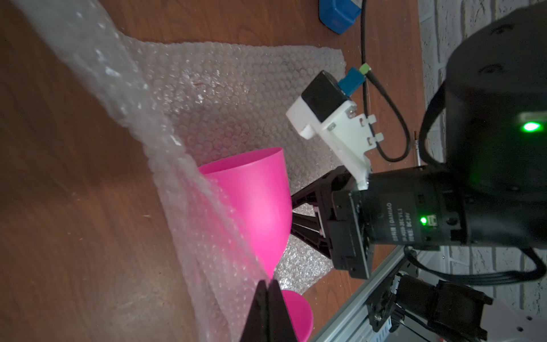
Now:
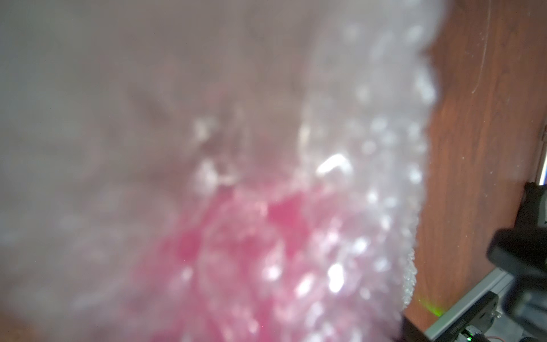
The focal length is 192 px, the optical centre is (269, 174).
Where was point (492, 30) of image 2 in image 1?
[371, 88]
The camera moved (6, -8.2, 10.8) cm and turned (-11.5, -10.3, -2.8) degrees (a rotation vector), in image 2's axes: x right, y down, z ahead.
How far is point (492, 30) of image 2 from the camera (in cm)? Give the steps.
In image 1: (371, 88)
Lens distortion: small, but non-square pixels can throw off triangulation
Estimated depth: about 15.7 cm
